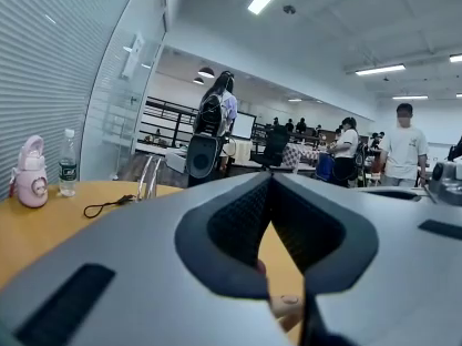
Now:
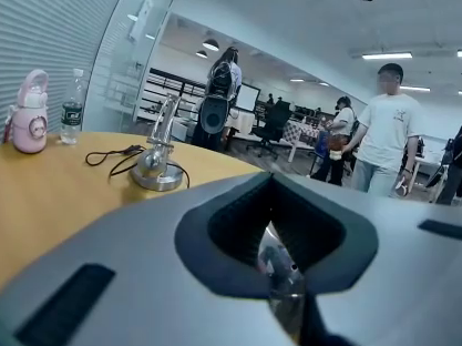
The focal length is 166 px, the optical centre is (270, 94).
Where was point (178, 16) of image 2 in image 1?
[172, 47]
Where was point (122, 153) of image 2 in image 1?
[116, 204]
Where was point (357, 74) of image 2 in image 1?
[353, 90]
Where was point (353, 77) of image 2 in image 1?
[349, 92]
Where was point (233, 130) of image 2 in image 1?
[231, 159]
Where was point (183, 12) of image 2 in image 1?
[176, 44]
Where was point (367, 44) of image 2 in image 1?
[359, 60]
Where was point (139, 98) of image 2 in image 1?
[136, 130]
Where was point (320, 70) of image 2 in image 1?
[315, 89]
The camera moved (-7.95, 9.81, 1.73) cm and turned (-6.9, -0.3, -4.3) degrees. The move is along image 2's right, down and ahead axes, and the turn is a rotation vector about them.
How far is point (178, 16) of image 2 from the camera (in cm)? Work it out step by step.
In image 1: (172, 47)
Lens distortion: too large to triangulate
Depth by eye ≈ 283.9 cm
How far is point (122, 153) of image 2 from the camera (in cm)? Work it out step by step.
In image 1: (116, 204)
Lens distortion: too large to triangulate
Depth by eye ≈ 42.3 cm
